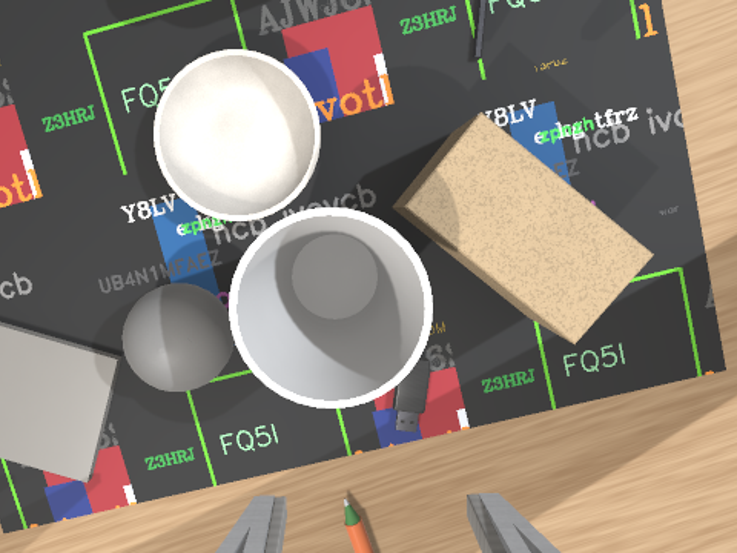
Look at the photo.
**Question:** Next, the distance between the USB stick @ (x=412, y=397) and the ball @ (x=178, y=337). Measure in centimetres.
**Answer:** 13.5 centimetres.

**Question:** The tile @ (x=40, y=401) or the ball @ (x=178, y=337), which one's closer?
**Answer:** The ball.

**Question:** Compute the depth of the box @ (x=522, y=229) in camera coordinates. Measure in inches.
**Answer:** 9.8 inches.

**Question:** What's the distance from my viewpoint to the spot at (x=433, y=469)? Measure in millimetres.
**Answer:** 330 millimetres.

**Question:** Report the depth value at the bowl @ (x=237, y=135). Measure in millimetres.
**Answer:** 298 millimetres.

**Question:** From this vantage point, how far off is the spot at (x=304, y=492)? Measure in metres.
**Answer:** 0.329 metres.

